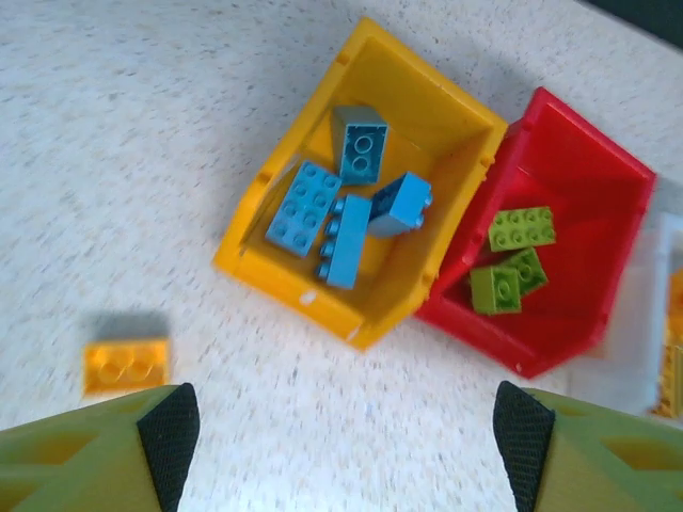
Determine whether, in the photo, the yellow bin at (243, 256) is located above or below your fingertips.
above
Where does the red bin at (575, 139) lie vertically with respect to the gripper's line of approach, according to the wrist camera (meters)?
up by 0.011 meters
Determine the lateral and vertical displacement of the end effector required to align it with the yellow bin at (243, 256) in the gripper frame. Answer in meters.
left by 0.065 meters / down by 0.045 meters
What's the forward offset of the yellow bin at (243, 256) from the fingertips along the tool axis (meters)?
0.160 meters
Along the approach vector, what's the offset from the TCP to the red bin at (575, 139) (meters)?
0.246 meters
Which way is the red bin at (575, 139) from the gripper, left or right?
right
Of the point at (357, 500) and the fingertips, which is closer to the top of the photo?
the fingertips
